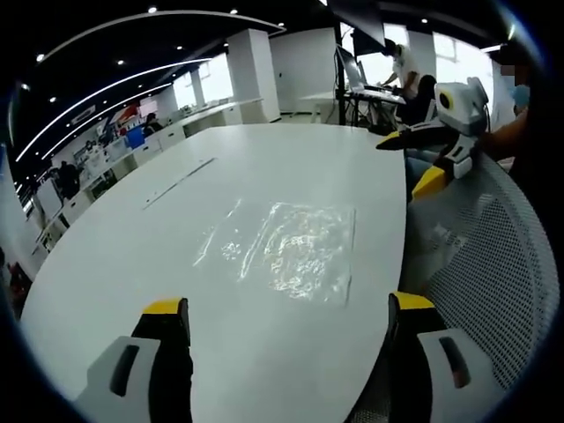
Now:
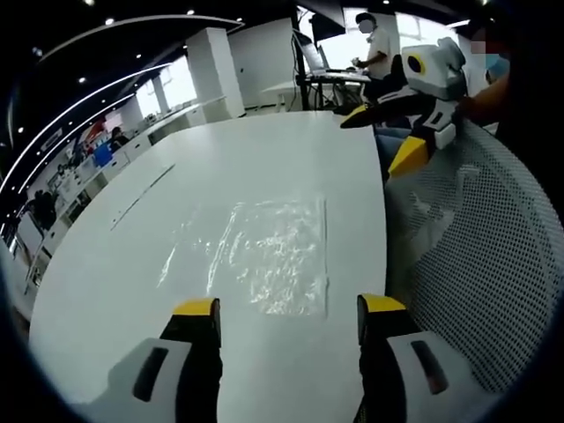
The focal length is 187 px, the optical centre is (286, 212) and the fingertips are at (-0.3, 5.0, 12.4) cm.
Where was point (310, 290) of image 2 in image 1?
[334, 284]
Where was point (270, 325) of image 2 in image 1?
[296, 311]
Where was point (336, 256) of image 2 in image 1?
[360, 259]
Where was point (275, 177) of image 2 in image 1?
[312, 184]
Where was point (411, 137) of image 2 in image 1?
[433, 166]
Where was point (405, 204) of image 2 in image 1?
[423, 223]
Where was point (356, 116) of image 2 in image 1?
[390, 141]
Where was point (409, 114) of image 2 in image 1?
[436, 143]
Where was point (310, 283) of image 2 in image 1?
[336, 277]
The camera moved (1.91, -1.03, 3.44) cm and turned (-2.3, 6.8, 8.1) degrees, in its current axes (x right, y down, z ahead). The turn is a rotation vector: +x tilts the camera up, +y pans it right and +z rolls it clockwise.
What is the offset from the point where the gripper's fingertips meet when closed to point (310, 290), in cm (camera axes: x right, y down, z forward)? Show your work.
Match in image 1: (334, 284)
Lens distortion: small
Without the rotation = (334, 284) rotated by (2.3, -6.8, -8.1) degrees = (319, 268)
Parallax in y = 268 - 290 = -22 px
Pixels from centre = 268 - 212 = 56 px
Depth = (focal length * move down - pixels from centre * move ahead) / parallax = (187 * (-1.03) - 56 * 3.44) / (-22) = (-192.61 - 192.64) / (-22) = -385.25 / (-22) = 17.5 cm
Right of the camera: about 2.3 cm
Down from the camera: about 7.9 cm
Offset = (right, down, depth) - fingertips = (2.3, 7.9, 17.5) - (-0.3, 5.0, 12.4) = (2.6, 2.9, 5.1) cm
Between the fingers? no
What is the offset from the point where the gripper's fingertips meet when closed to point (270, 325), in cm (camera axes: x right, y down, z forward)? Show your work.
Match in image 1: (296, 311)
Lens distortion: too large to triangulate
Depth by eye: about 15.7 cm
Right of the camera: about -1.5 cm
Down from the camera: about 11.0 cm
Offset = (right, down, depth) - fingertips = (-1.5, 11.0, 15.7) - (-0.3, 5.0, 12.4) = (-1.2, 6.0, 3.3) cm
Between the fingers? no
